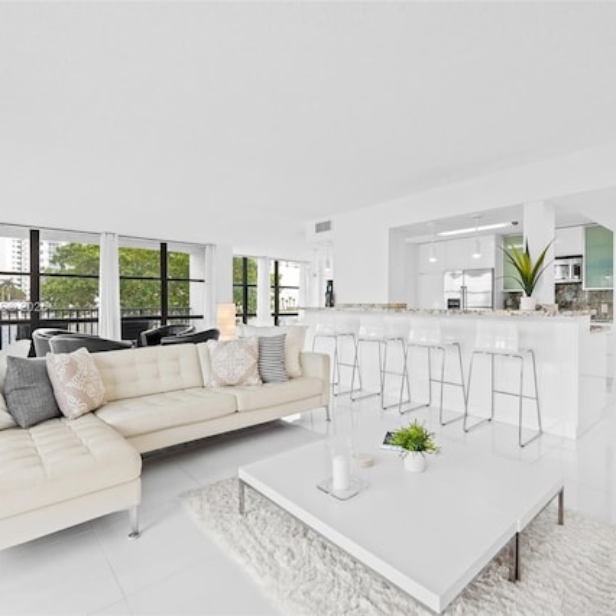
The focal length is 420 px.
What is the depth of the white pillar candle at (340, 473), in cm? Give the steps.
Edge pixels: (341, 454), (341, 491)
Actual size: about 16.2 cm
Apparent size = 491 - 454 = 37 px
Distance = focal length * actual size / apparent size = 420 * 16.2 / 37 = 183.9 cm
